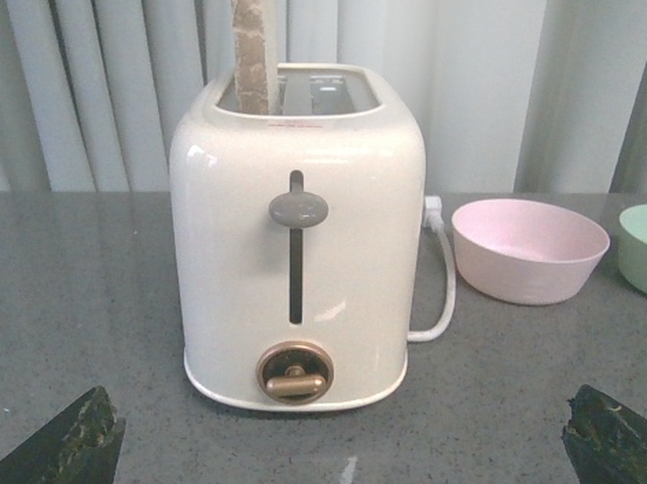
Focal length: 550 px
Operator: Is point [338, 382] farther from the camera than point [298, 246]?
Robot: Yes
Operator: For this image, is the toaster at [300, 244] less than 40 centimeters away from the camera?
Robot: Yes
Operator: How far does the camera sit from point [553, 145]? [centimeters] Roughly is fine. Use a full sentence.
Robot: Measured from the camera, point [553, 145] is 64 centimeters away.
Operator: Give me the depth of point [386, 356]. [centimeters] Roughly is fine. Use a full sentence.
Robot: The estimated depth of point [386, 356] from the camera is 28 centimeters.
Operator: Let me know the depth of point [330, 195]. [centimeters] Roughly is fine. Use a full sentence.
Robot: The camera is separated from point [330, 195] by 23 centimeters.
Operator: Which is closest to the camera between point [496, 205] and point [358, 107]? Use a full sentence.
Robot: Between point [496, 205] and point [358, 107], the one closer to the camera is point [358, 107].
